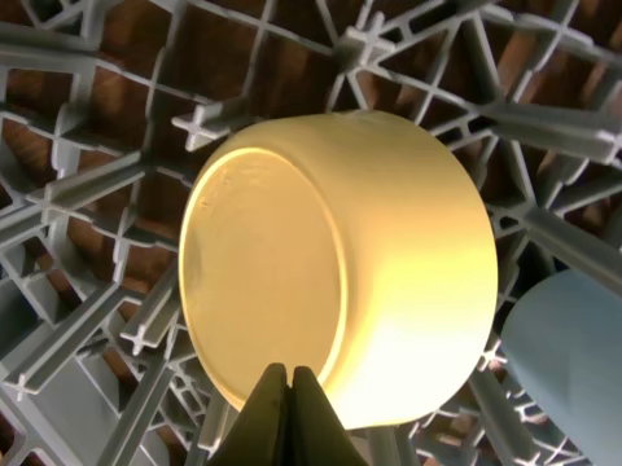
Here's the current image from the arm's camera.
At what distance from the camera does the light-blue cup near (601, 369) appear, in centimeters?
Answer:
About 16.9 centimeters.
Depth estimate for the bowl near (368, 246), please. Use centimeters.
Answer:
About 11.2 centimeters.
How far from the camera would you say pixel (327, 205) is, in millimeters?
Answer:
About 112 millimeters.
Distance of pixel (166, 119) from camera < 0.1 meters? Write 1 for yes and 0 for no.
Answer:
0
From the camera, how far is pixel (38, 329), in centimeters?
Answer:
About 22.0 centimeters.
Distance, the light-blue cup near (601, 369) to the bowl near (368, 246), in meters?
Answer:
About 0.124 meters.
